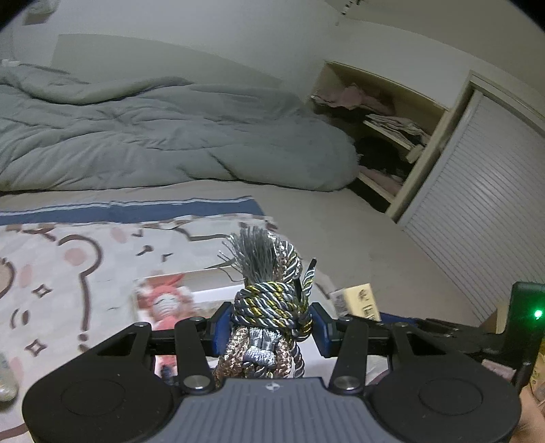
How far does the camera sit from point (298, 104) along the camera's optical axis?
1.122m

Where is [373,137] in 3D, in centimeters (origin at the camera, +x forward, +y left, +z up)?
(133.6, -60.8, 67.1)

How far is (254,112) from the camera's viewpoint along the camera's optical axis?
3.215ft

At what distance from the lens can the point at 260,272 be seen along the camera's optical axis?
139mm

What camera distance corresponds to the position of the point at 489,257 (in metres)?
0.770

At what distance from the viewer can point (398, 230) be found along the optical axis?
1.041m

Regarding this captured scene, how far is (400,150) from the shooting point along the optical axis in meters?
1.181

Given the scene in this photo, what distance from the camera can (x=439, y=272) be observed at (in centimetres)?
91.9

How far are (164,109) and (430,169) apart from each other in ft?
3.659

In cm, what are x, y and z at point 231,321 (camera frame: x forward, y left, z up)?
(12.6, 2.1, -3.7)

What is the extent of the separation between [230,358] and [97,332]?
0.294 meters

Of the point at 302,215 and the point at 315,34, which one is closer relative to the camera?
the point at 302,215

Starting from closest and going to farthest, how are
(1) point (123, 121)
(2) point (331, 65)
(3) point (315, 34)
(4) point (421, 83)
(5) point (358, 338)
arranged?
(5) point (358, 338) → (1) point (123, 121) → (4) point (421, 83) → (3) point (315, 34) → (2) point (331, 65)

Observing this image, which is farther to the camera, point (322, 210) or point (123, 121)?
point (322, 210)

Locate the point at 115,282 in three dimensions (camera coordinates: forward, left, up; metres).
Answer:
(0.360, 0.258, -0.055)

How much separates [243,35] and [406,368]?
1352mm

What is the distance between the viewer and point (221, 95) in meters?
0.883

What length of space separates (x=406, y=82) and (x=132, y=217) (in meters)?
1.225

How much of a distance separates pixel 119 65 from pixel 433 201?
146.4 cm

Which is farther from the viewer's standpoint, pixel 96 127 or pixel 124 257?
pixel 96 127

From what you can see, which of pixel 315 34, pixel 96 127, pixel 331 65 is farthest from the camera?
pixel 331 65

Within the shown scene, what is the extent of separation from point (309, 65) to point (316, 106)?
0.275 metres

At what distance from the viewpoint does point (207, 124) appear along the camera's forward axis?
0.767 m
